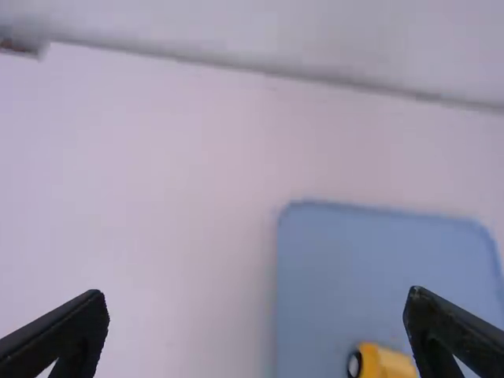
delta to the black wheel at column 354, row 365 (gripper frame):
right 10.0 cm, down 21.6 cm, forward 13.0 cm
